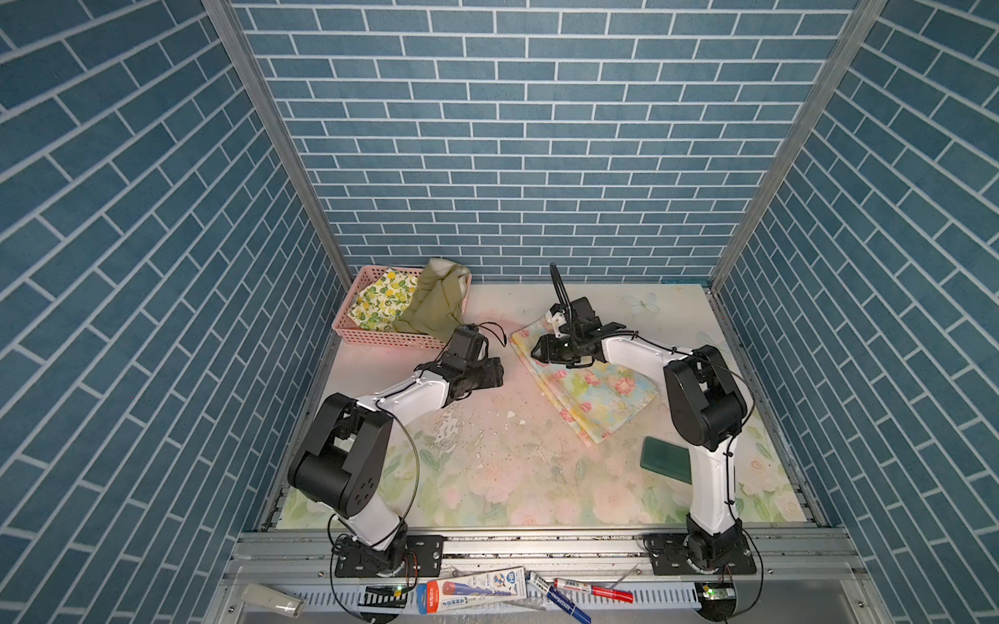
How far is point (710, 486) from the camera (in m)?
0.606
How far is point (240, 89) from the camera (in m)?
0.792
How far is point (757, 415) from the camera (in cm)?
95.6
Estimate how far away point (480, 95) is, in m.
0.841
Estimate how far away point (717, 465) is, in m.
0.589
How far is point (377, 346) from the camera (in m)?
1.068
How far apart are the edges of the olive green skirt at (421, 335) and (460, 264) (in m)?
0.242
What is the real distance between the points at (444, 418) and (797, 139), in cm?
107.3
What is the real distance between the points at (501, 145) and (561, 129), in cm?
14.8
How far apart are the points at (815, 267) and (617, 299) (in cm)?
50.0
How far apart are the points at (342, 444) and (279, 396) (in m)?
0.188
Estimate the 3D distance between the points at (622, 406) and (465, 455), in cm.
39.8
